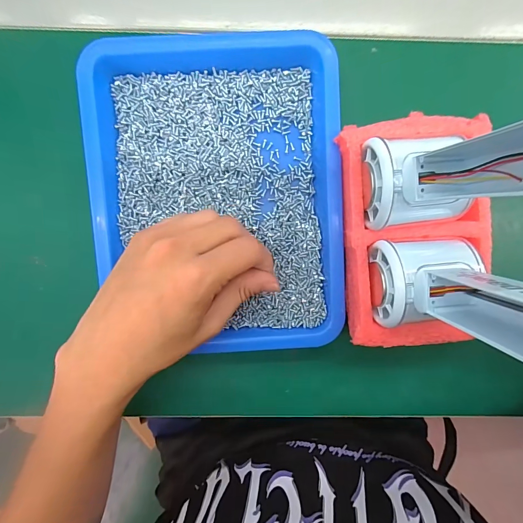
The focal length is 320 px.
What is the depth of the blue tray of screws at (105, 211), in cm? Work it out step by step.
Endpoints: (210, 33), (210, 352)
Real size ≈ 23.2 cm
Size in pixels = 352 − 33 = 319 px
Distance from the camera = focal length × real size / size in pixels = 320 × 23.2 / 319 = 23.3 cm
